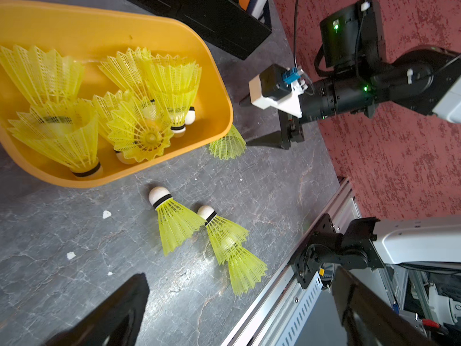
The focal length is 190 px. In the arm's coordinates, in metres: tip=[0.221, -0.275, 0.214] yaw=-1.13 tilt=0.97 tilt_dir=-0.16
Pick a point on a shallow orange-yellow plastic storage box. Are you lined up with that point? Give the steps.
Shallow orange-yellow plastic storage box: at (86, 34)
Where the gripper would land if lowered straight down: (138, 252)
Error right in the image ≈ -0.093 m
Error up in the image ≈ 0.223 m
Image right, in the arm's axes = (cos(yaw), sin(yaw)) = (cos(-1.13), sin(-1.13)) = (0.427, -0.904)
Image up, in the arm's axes = (-sin(yaw), cos(yaw)) = (0.904, 0.427)
Move = error right × image right + error up × image up = -0.093 × (0.427, -0.904) + 0.223 × (0.904, 0.427) = (0.162, 0.179) m
New position = tip + move = (0.221, -0.275) + (0.162, 0.179) = (0.383, -0.096) m
Distance to move = √(0.162² + 0.179²) = 0.241 m
Lined up (within 0.02 m)? 0.241 ≥ 0.02, so no
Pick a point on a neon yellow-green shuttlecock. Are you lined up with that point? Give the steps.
Neon yellow-green shuttlecock: at (227, 148)
Where the gripper would land if lowered straight down: (138, 252)
Error right in the image ≈ 0.126 m
Error up in the image ≈ 0.162 m
Image right, in the arm's axes = (cos(yaw), sin(yaw)) = (cos(-1.13), sin(-1.13)) = (0.427, -0.904)
Image up, in the arm's axes = (-sin(yaw), cos(yaw)) = (0.904, 0.427)
Move = error right × image right + error up × image up = 0.126 × (0.427, -0.904) + 0.162 × (0.904, 0.427) = (0.200, -0.045) m
New position = tip + move = (0.221, -0.275) + (0.200, -0.045) = (0.421, -0.320) m
Distance to move = √(0.200² + (-0.045)²) = 0.205 m
Lined up (within 0.02 m)? 0.205 ≥ 0.02, so no
